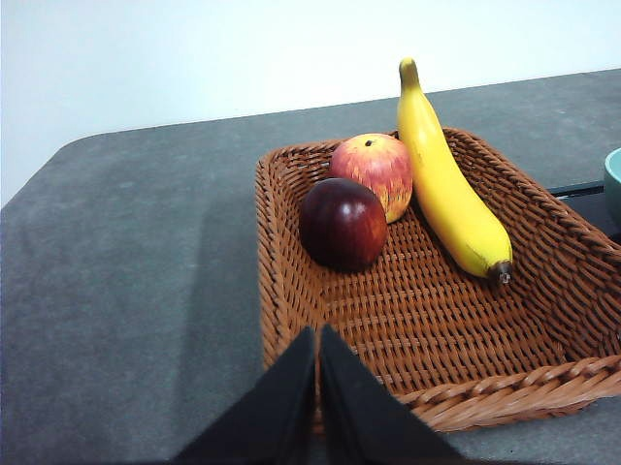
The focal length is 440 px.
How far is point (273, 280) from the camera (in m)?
0.241
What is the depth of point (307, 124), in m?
0.646
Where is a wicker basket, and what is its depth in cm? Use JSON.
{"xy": [475, 353], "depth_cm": 25.4}
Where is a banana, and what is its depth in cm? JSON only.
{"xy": [469, 230], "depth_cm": 29.7}
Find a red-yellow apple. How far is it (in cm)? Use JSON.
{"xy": [374, 160], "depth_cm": 33.8}
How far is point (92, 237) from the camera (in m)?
0.412
